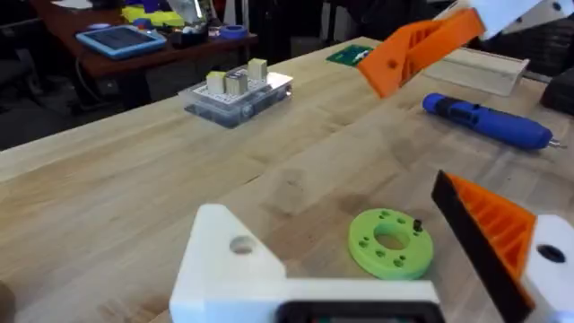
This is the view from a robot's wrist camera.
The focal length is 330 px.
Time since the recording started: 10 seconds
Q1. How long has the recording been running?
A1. The recording has been running for 10 seconds.

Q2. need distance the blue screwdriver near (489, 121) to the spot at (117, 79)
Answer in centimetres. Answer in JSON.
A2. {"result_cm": 106.2}

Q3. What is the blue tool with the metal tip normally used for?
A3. It is normally used for turning screws.

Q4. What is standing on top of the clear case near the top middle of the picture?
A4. Small pale blocks

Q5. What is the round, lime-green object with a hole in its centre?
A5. It is a flat ring-shaped disc with small holes around it.

